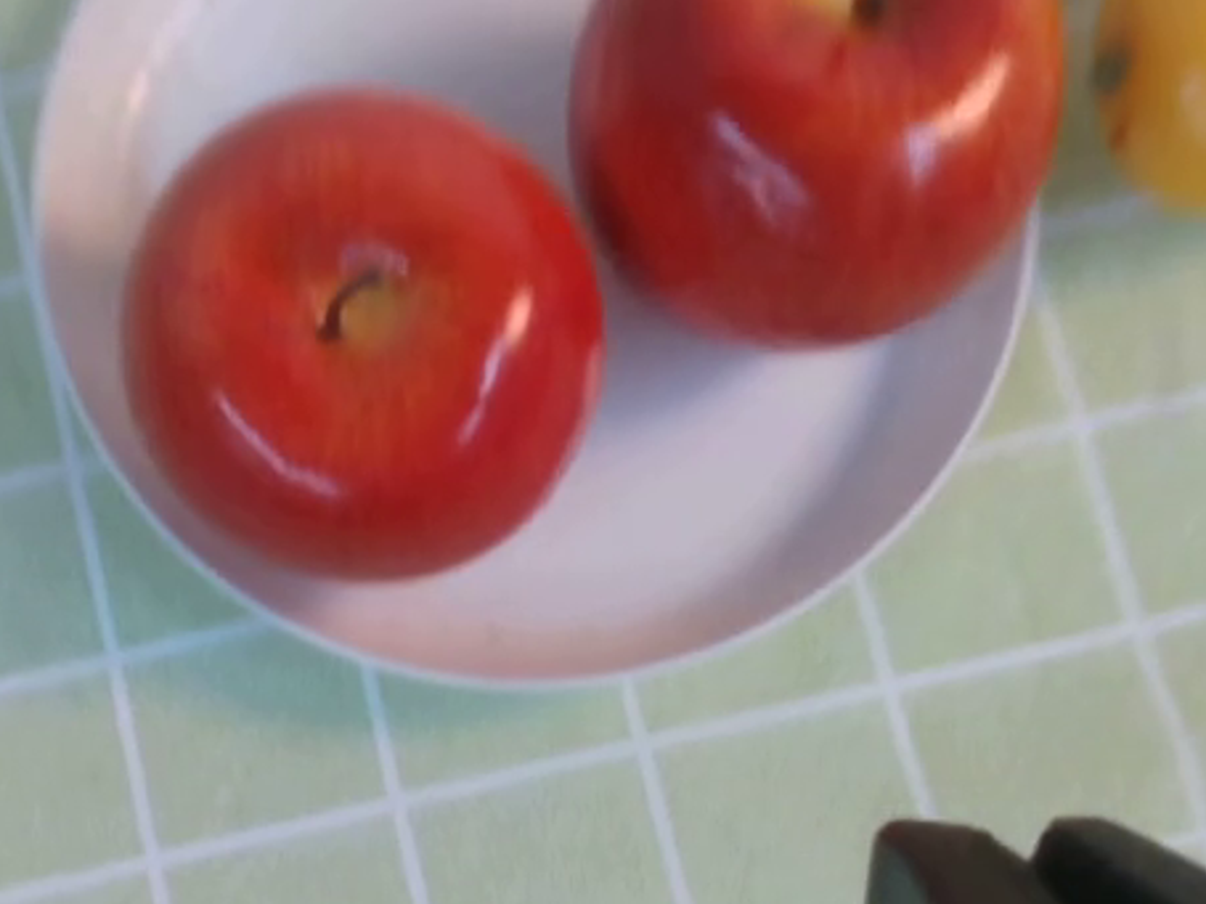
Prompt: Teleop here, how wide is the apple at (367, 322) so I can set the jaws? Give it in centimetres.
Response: 7.7 centimetres.

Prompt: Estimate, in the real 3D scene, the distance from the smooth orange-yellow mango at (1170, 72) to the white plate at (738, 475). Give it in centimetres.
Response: 9.9 centimetres.

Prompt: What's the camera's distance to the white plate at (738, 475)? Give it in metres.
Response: 0.307 metres.

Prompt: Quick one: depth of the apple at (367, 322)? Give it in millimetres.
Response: 241 millimetres.

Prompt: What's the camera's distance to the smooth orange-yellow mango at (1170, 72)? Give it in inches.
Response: 10.8 inches.

